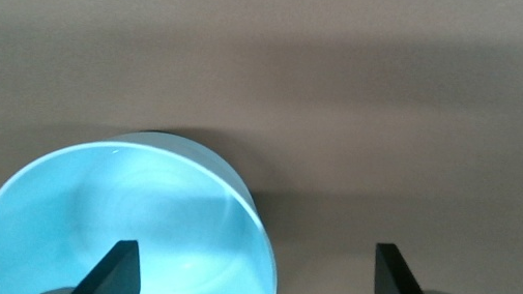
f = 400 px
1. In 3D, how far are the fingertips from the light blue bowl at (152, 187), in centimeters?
6.7
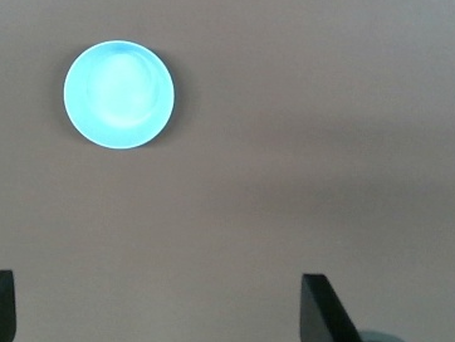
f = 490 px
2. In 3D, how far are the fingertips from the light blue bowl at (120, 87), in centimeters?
42.3
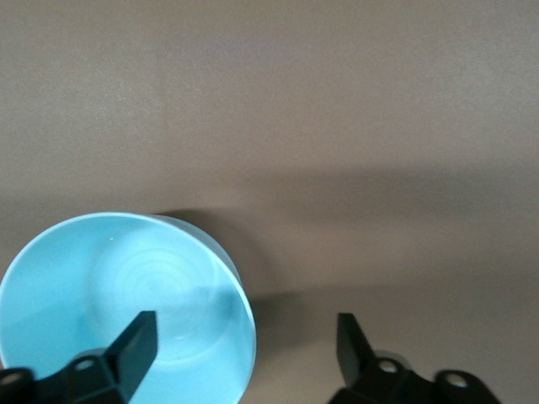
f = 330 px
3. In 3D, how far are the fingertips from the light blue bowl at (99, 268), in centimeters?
9.3
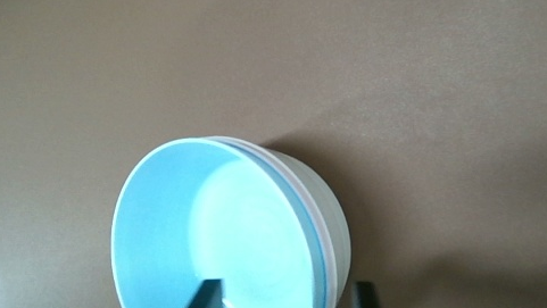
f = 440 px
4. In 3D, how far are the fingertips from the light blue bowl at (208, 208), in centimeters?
9.7
